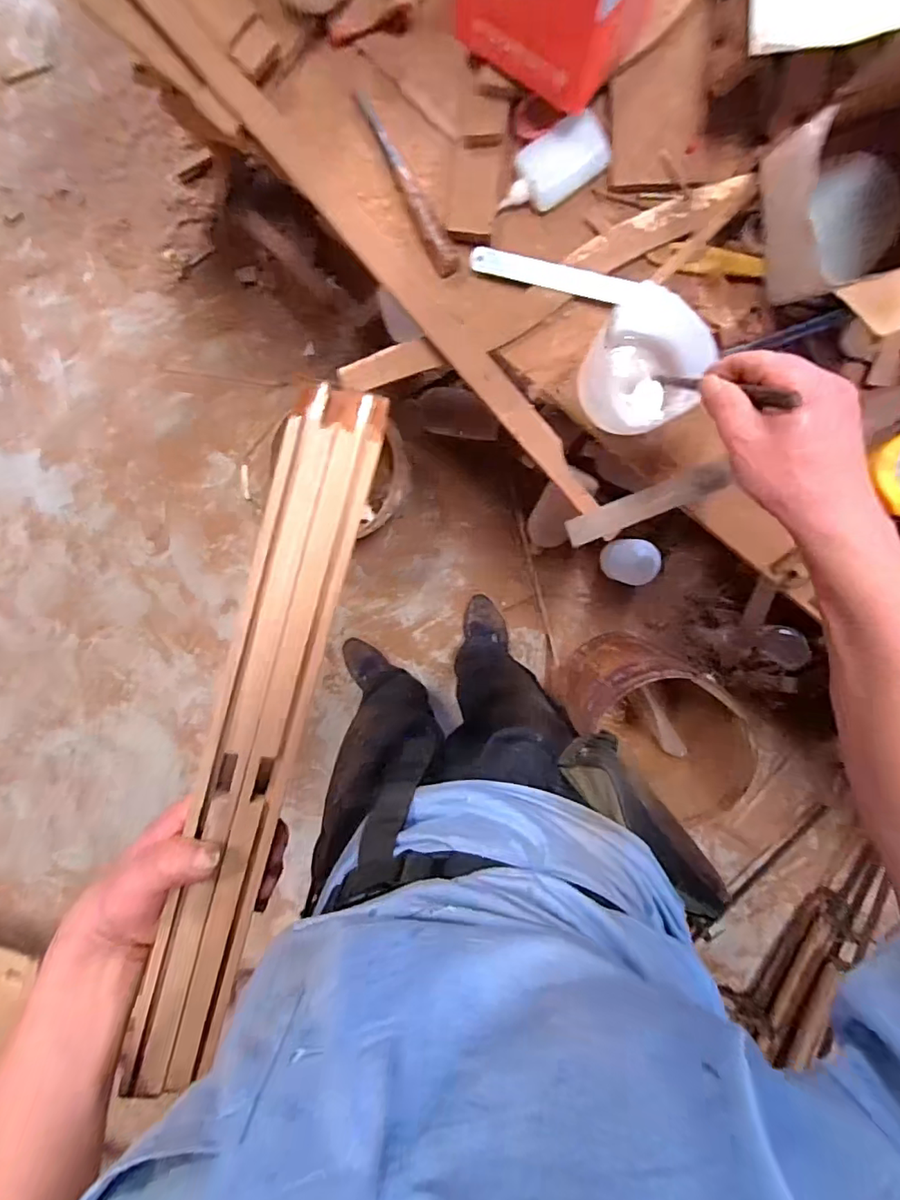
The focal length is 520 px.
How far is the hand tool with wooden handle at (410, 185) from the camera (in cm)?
46.9
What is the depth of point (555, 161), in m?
0.447
